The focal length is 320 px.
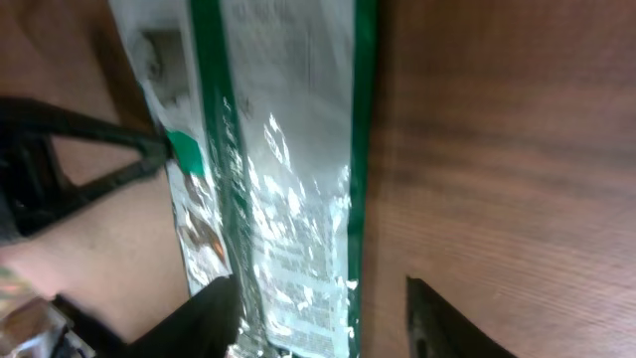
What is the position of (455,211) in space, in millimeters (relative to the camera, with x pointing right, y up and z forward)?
(50, -12, 115)

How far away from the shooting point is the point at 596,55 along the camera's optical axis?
0.265 ft

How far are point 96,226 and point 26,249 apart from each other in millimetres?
332

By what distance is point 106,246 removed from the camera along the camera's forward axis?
31.9 cm

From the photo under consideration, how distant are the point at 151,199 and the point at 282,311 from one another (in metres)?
0.128

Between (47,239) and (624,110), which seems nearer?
(624,110)

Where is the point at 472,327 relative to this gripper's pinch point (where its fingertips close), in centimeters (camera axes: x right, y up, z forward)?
(3.2, 0.4, -2.9)

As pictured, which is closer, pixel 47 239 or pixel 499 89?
pixel 499 89

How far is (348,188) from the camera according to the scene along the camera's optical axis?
124 millimetres

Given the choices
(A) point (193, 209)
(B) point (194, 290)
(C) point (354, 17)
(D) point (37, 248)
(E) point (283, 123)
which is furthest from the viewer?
(D) point (37, 248)

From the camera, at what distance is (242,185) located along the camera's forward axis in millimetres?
147

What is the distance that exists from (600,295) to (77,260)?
48.4 centimetres

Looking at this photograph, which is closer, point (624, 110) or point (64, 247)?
point (624, 110)

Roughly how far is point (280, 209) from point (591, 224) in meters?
0.108

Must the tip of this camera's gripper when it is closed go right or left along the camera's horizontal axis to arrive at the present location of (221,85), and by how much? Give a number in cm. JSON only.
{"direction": "left", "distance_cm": 3.8}

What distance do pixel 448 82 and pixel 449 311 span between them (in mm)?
68

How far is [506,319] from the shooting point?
121 mm

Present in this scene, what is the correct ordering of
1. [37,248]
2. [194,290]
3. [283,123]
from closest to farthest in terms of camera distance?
[283,123]
[194,290]
[37,248]

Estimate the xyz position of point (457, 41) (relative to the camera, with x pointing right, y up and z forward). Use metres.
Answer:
(0.042, 0.041, 0.095)

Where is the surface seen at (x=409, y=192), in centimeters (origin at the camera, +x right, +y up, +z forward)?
(3.6, -0.5, 12.2)

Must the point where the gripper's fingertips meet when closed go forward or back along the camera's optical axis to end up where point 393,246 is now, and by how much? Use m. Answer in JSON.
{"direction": "forward", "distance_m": 0.041}

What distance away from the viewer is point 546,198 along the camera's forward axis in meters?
0.098

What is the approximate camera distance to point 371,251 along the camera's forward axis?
14.3cm

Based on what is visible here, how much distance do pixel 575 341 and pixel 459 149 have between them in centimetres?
7.8

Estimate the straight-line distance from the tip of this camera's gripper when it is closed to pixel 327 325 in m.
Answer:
0.081

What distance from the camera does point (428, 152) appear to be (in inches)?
4.43

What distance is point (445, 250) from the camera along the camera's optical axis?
12.3 cm
